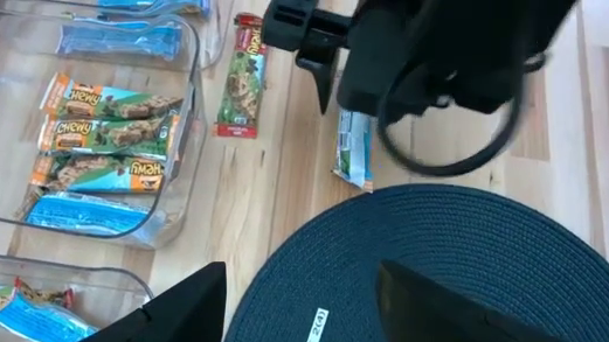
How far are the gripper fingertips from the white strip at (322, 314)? 223 mm away.
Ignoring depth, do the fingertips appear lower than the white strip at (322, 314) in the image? No.
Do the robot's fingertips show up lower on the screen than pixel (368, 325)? No.
